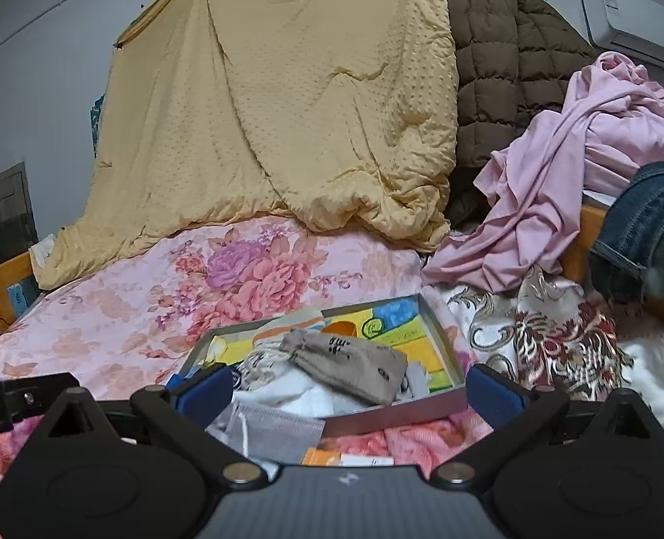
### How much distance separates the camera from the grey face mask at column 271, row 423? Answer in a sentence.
It's about 28.7 cm away.

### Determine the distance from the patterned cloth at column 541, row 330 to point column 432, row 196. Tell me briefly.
Best guess: 44.6 cm.

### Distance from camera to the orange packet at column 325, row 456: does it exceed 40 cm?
no

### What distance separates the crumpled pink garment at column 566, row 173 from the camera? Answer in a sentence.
I'd estimate 41.9 cm.

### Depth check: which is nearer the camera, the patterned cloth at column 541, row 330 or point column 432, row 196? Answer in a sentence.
The closer one is the patterned cloth at column 541, row 330.

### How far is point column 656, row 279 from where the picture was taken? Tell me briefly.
22.8 cm, roughly.

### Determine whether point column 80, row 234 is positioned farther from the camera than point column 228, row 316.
yes

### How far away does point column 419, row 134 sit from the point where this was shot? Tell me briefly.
Roughly 72.8 cm from the viewpoint.

